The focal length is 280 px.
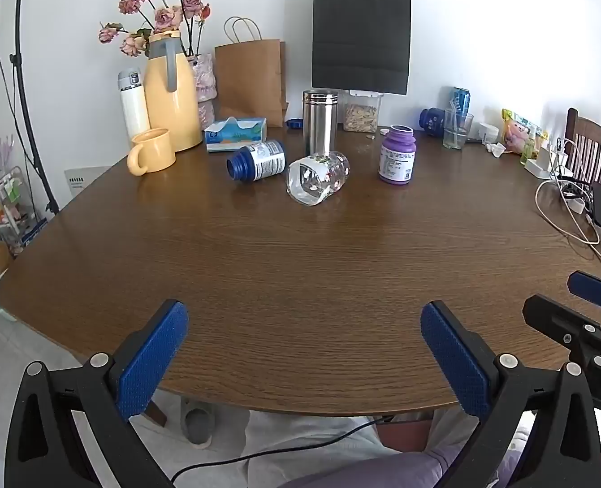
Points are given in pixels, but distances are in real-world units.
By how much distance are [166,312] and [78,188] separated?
152.6cm

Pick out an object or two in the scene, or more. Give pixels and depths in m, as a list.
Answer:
- blue-capped bottle (257, 159): 0.449 m
- purple jar (397, 155): 0.442 m
- yellow mug (151, 152): 0.512 m
- steel tumbler (319, 121): 0.451 m

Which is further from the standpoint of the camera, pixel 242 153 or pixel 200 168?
pixel 200 168

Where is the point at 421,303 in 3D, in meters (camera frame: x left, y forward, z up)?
(-0.131, 0.276, -0.067)

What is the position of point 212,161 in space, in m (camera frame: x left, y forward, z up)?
(0.196, 0.570, 0.181)

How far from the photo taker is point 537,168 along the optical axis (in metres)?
0.53

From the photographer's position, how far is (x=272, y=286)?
0.30 meters

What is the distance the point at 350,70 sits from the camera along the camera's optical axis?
23.67 inches

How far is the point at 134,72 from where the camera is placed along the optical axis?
45.5 centimetres

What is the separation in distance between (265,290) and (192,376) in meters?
0.12

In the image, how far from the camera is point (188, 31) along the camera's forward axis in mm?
530

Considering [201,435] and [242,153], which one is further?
[201,435]

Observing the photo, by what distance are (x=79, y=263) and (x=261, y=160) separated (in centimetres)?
34.6

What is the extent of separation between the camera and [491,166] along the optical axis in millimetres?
579

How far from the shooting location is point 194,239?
360 mm

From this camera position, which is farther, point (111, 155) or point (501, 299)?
point (111, 155)

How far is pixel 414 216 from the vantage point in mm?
401

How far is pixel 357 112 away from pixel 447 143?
0.27 meters
